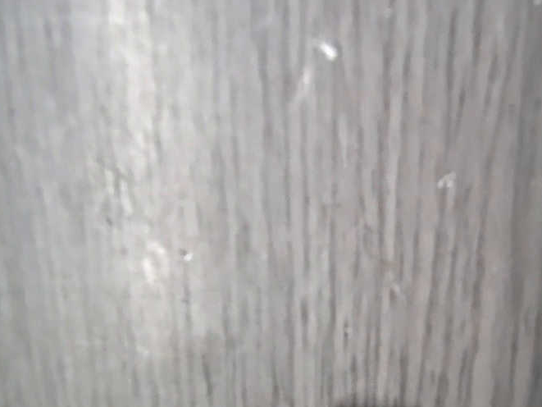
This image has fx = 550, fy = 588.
the point at column 126, row 164 observed depth ... 84 mm.
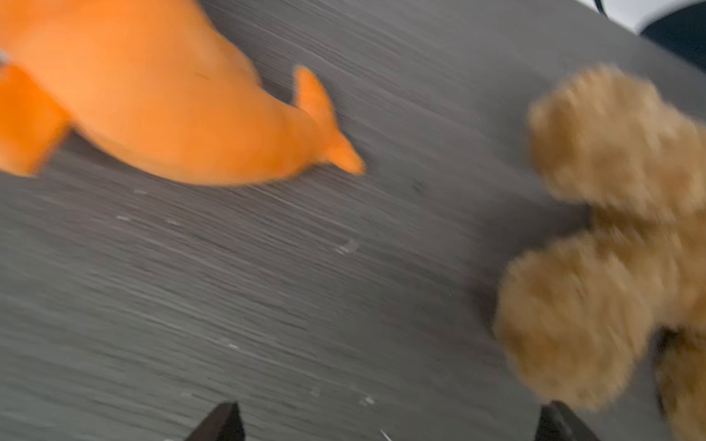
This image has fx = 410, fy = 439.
the point at column 78, row 220 observed depth ... 210 mm.
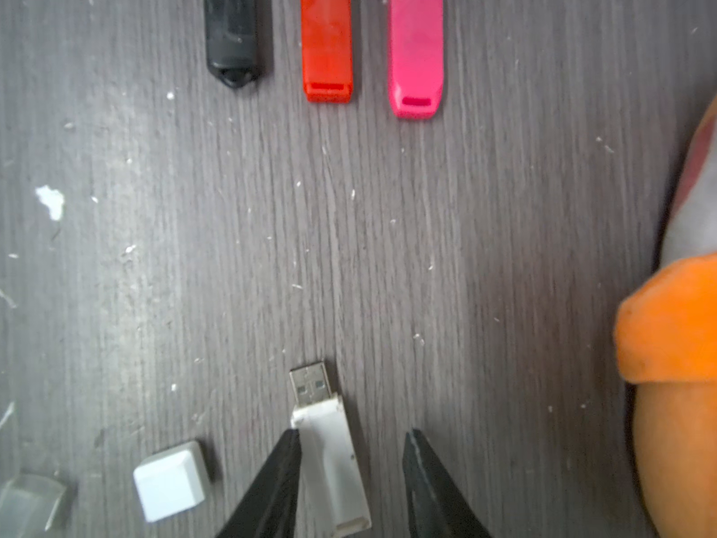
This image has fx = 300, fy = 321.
the point at column 566, row 148 observed depth ... 121 mm.
